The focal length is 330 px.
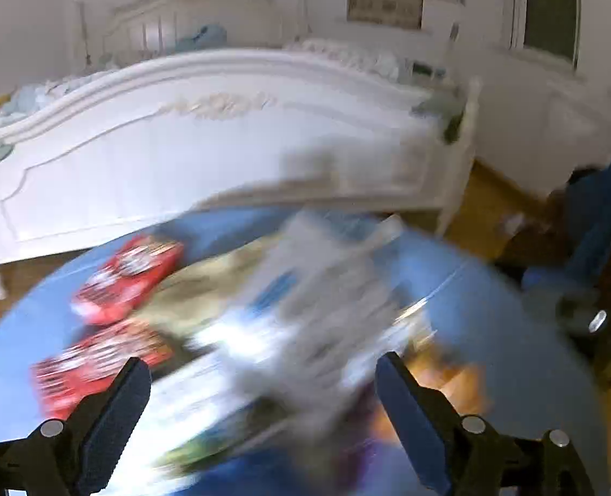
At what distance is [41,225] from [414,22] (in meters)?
2.823

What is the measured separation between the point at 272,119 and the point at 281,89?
9.2 cm

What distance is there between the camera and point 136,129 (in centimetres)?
78.0

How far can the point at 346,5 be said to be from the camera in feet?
7.663

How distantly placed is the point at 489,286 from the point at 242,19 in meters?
2.836

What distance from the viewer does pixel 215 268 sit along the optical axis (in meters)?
0.196

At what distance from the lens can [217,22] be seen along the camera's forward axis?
2.206m

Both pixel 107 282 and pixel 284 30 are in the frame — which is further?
pixel 284 30

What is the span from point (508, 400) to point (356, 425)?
0.131 meters

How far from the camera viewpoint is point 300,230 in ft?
0.653

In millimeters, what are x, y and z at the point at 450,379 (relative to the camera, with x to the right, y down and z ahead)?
(99, 84, 195)

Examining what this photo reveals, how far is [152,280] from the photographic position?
0.732 feet

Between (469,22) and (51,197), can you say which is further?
(469,22)

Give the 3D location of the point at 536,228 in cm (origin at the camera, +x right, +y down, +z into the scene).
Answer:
(94.1, -9.8, 110.5)

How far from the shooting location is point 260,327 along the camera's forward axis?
17.1 centimetres

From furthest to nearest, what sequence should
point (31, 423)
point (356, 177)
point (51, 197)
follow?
point (356, 177) > point (51, 197) > point (31, 423)

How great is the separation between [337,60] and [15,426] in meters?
1.410

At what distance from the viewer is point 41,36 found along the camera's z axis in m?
1.578

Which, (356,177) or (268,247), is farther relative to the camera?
(356,177)

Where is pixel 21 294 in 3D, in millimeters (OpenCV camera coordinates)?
(-1038, 154, 889)

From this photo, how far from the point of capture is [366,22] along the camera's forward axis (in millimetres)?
2354

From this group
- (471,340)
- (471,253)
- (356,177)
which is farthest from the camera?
(471,253)

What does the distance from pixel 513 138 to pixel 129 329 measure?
7.764 feet
